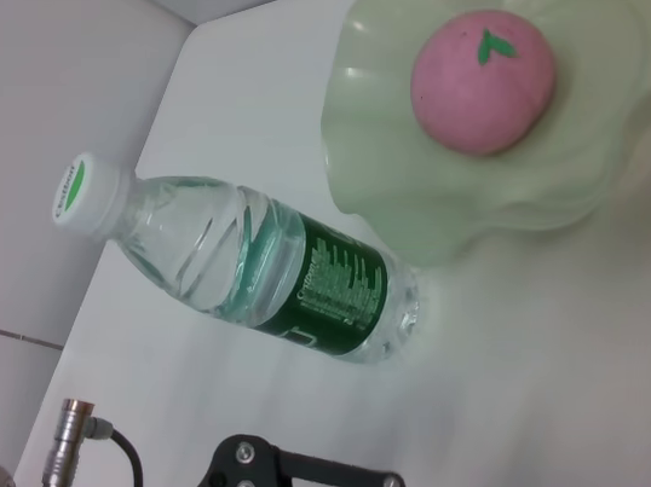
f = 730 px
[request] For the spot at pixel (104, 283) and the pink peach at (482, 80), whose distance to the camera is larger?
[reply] spot at pixel (104, 283)
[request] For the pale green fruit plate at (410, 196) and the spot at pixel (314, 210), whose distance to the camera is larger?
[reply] spot at pixel (314, 210)
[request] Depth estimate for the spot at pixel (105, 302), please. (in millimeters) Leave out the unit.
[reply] 665
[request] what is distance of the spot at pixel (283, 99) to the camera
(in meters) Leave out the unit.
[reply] 0.552
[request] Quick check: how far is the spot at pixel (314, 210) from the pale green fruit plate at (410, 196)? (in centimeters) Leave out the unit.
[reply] 12.5
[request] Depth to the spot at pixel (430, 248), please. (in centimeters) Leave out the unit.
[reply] 31.5
